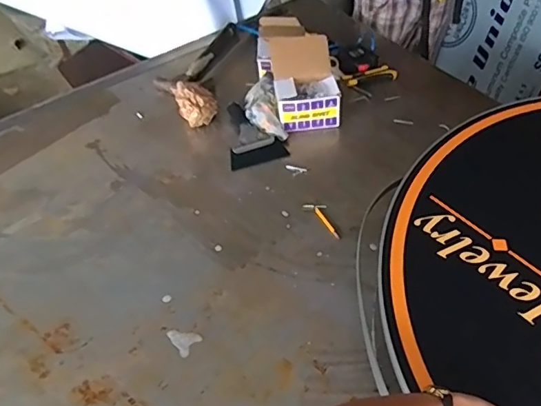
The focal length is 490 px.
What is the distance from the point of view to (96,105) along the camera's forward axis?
1.226m

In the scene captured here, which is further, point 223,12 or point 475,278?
point 223,12

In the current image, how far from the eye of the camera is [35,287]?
35.45 inches

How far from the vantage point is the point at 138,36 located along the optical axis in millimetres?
1691

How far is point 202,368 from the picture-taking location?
75.7cm

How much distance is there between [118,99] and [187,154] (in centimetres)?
24.7

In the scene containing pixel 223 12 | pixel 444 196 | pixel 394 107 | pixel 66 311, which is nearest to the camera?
pixel 444 196

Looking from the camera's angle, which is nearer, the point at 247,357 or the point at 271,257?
the point at 247,357

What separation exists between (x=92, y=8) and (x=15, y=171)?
2.676 ft

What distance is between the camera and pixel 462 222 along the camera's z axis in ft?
2.330

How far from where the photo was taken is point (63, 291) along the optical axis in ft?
2.892

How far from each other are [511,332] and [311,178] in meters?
0.494

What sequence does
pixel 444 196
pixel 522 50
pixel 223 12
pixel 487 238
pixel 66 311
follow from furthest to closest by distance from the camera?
1. pixel 522 50
2. pixel 223 12
3. pixel 66 311
4. pixel 444 196
5. pixel 487 238

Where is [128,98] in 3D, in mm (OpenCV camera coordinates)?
(-308, -229, 1231)

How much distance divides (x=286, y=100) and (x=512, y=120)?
45.8 centimetres

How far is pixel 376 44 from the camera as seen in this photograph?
1.285m

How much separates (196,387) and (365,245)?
1.222ft

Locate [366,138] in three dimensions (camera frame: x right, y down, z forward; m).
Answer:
(0.221, -0.142, 1.103)

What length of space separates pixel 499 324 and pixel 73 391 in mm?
682

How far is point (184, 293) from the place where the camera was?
0.851 metres

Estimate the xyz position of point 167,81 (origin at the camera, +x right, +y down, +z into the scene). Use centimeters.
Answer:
(-22.3, -27.2, 123.8)

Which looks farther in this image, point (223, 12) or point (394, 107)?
point (223, 12)

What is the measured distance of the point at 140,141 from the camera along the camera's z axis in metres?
1.146
